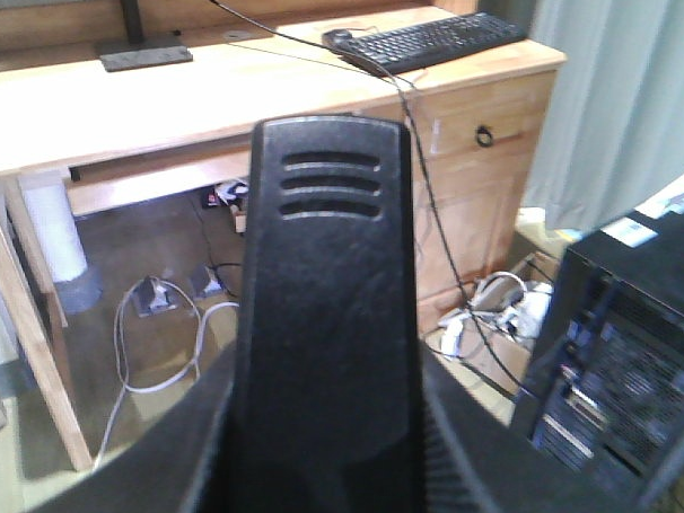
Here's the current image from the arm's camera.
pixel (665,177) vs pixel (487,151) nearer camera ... pixel (487,151)
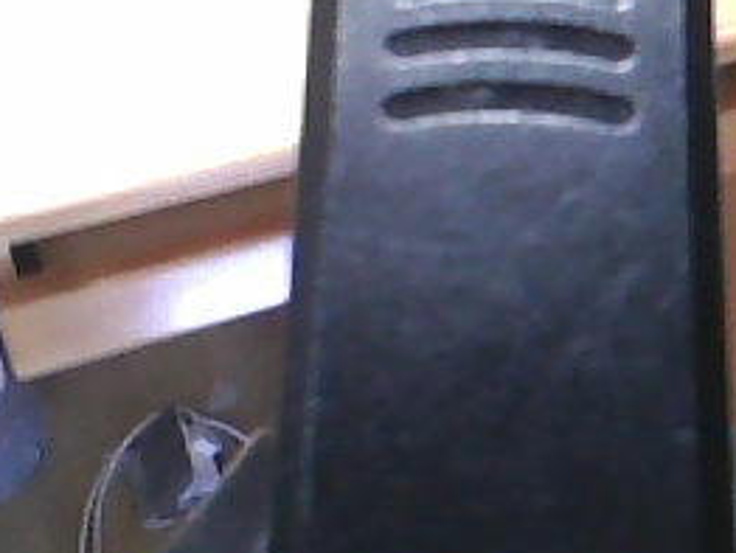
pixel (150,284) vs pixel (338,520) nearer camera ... pixel (338,520)
